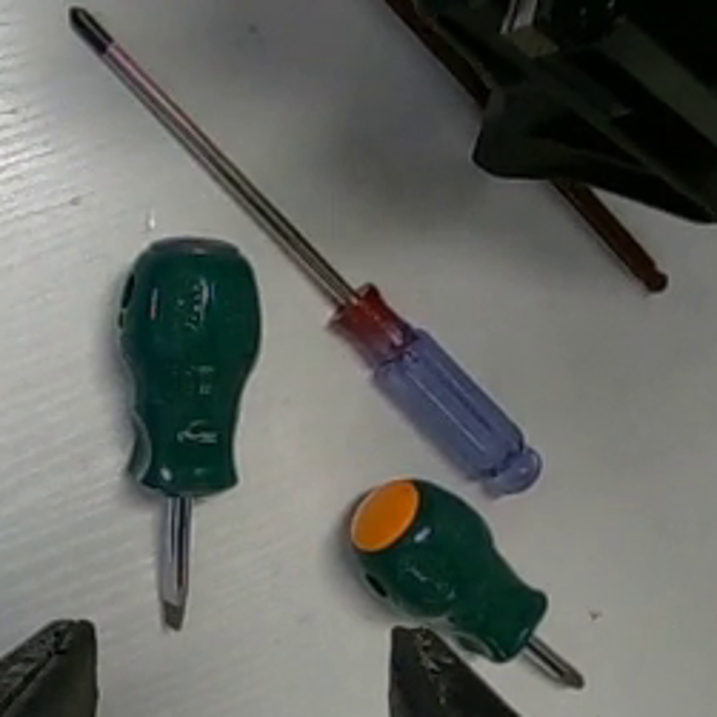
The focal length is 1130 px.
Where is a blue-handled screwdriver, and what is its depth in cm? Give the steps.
Pixel: (424, 384)
Edge pixels: (79, 36), (529, 486)
Apparent size = √((529 - 79)² + (486 - 36)²) = 636 px
Physical size ≈ 16.7 cm
Distance = focal length × physical size / apparent size = 1130 × 16.7 / 636 = 29.7 cm
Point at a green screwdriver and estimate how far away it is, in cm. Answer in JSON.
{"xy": [429, 558], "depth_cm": 29.3}
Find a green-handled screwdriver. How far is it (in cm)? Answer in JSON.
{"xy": [189, 321], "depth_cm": 26.0}
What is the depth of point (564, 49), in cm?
19.6
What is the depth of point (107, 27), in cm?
27.3
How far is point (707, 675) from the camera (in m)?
0.371
